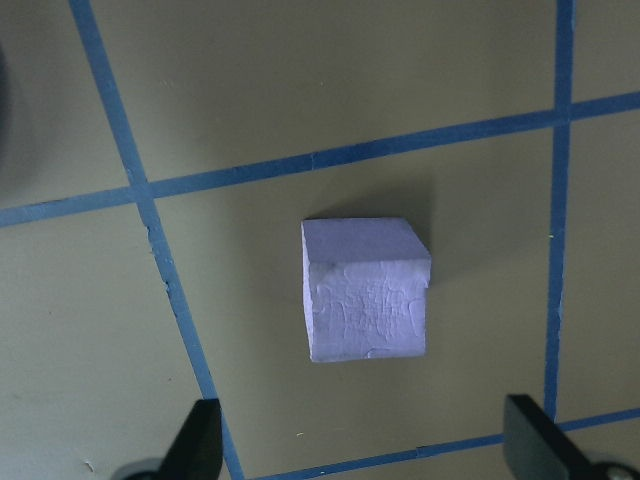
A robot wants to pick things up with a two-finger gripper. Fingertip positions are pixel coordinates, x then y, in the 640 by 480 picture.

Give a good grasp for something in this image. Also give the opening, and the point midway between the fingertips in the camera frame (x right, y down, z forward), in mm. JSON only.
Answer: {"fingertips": [[288, 286], [431, 280]], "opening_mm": 79, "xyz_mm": [19, 25, 254]}

